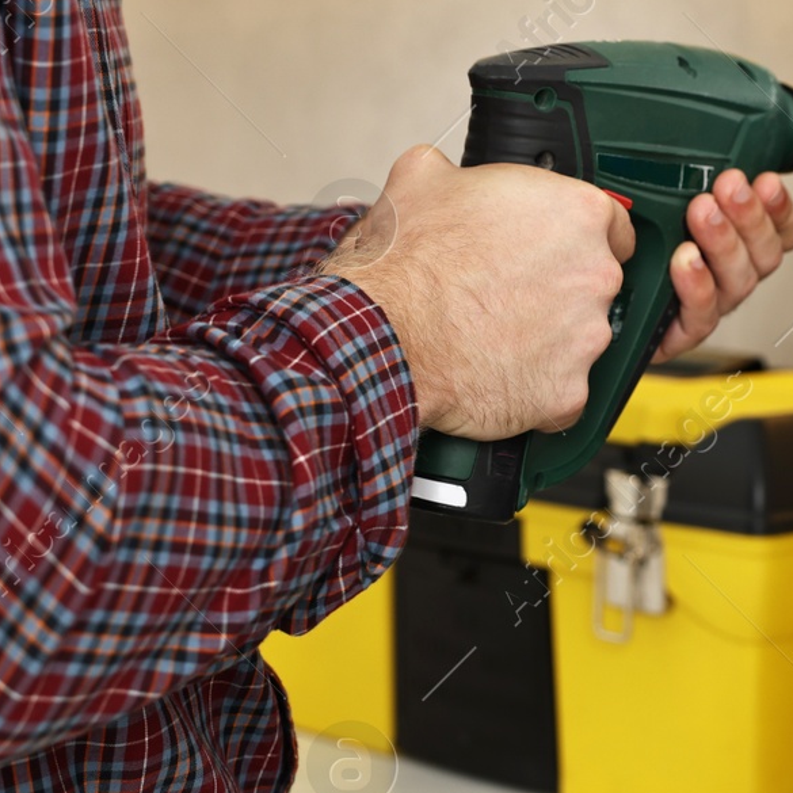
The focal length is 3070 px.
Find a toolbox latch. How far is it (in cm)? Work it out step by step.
Location: (631, 556)
Opposite edges: (620, 640), (640, 476)
Size in pixels = √((640 − 620)² + (640 − 476)²) = 165 px
Physical size ≈ 8.3 cm
Depth = focal length × physical size / size in pixels = 3070 × 8.3 / 165 = 154.4 cm
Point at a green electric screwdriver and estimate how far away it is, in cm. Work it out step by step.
Location: (656, 176)
Opposite edges: (479, 519), (687, 46)
Size in pixels = √((687 − 479)² + (519 − 46)²) = 517 px
Physical size ≈ 19.4 cm
Depth = focal length × physical size / size in pixels = 3070 × 19.4 / 517 = 115.2 cm
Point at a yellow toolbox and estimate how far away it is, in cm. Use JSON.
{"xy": [694, 610], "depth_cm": 152.9}
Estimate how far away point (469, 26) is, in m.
1.858
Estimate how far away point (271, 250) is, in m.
1.237
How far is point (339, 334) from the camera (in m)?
0.989
